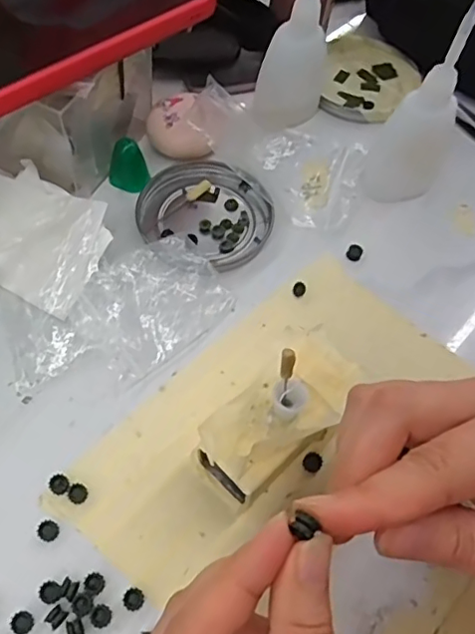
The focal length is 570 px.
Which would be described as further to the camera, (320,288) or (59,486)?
(320,288)

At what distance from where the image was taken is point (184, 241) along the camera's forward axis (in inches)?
12.72

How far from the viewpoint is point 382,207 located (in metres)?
0.359

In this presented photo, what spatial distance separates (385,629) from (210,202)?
242 millimetres

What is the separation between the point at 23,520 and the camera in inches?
9.78

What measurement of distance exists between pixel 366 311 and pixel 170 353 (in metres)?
0.111

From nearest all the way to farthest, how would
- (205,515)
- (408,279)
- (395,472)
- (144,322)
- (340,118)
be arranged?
(395,472) < (205,515) < (144,322) < (408,279) < (340,118)

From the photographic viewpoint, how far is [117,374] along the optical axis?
284 millimetres

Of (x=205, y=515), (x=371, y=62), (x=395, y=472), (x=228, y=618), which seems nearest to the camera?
(x=228, y=618)

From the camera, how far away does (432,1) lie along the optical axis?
396mm

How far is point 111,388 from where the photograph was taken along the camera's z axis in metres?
0.282

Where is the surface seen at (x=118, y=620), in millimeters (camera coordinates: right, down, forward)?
(-50, 126, 233)

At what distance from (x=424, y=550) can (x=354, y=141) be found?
0.910ft

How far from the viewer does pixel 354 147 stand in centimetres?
38.0

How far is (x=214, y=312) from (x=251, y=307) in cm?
2.1

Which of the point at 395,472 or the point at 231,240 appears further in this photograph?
the point at 231,240

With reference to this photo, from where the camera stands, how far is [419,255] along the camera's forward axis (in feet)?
1.129

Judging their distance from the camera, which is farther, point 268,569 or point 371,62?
point 371,62

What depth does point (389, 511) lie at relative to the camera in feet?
0.560

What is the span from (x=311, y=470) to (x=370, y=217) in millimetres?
160

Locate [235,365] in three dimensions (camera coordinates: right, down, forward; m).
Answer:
(-0.001, 0.025, 0.298)

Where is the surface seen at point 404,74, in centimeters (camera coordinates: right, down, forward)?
(11.9, -17.4, 42.3)

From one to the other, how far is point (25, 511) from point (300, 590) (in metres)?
0.144
